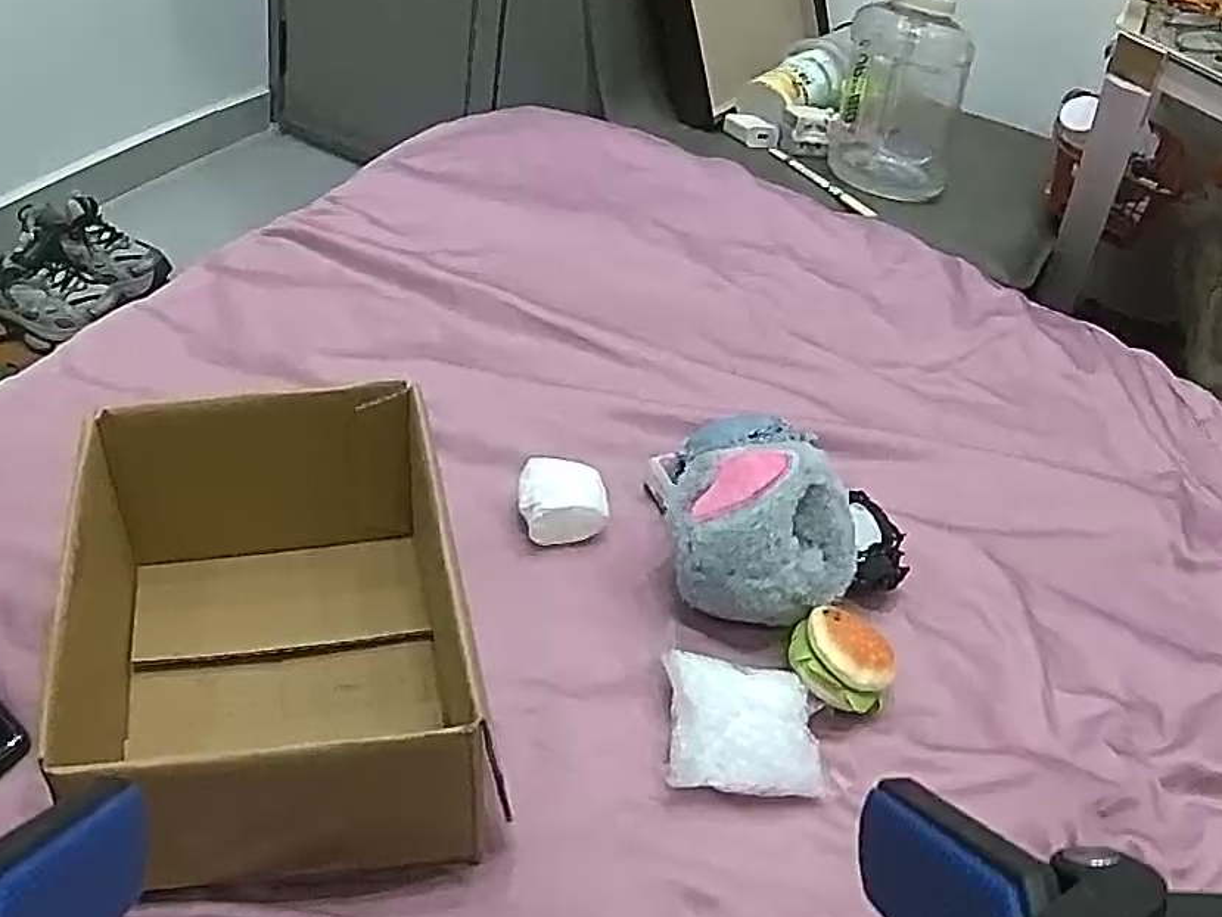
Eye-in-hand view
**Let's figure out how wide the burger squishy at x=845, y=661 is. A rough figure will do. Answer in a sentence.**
The true width of the burger squishy at x=845, y=661 is 5 centimetres.

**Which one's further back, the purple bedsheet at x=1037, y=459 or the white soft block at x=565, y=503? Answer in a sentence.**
Given the purple bedsheet at x=1037, y=459 and the white soft block at x=565, y=503, the farther one from the lens is the purple bedsheet.

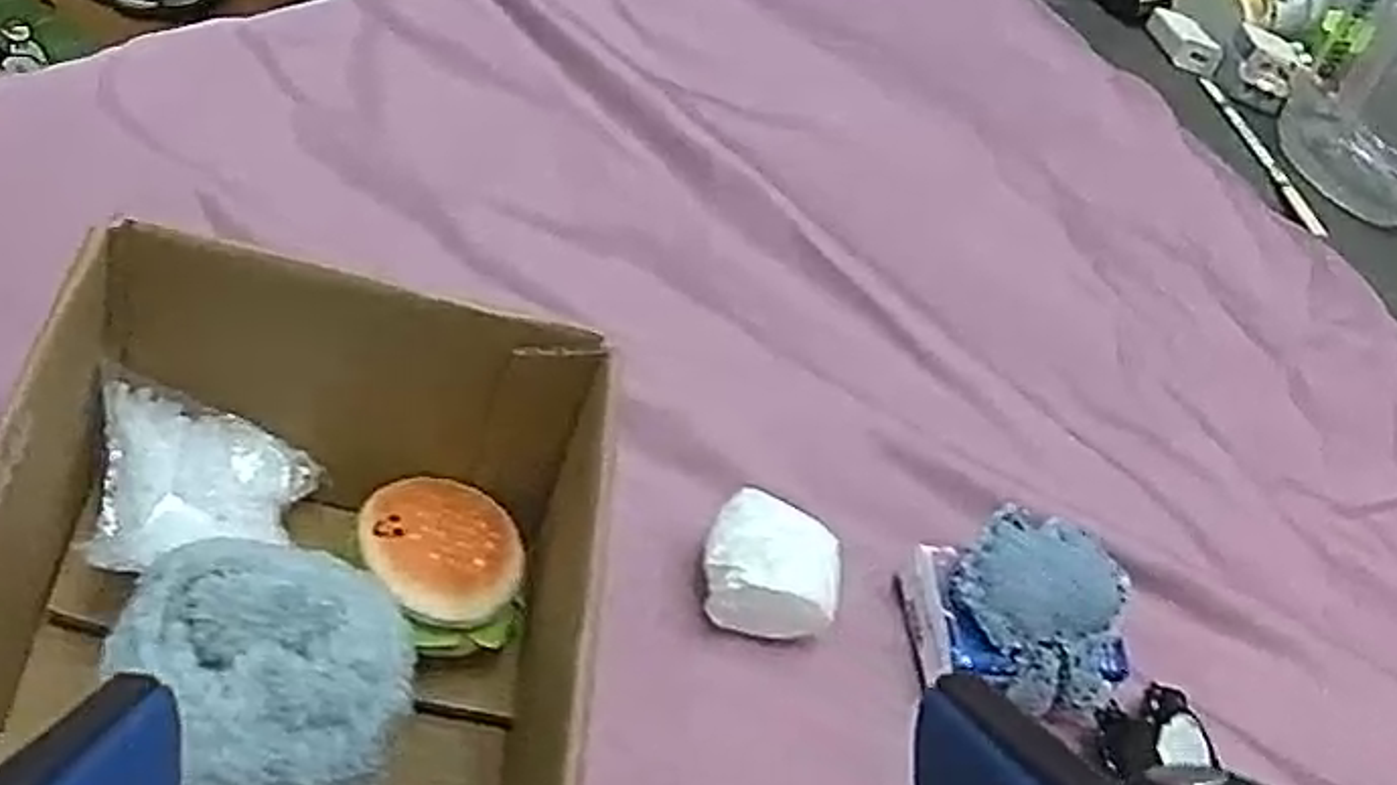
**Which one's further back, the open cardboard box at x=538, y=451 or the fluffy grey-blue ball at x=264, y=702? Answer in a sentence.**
Given the open cardboard box at x=538, y=451 and the fluffy grey-blue ball at x=264, y=702, the farther one from the lens is the open cardboard box.

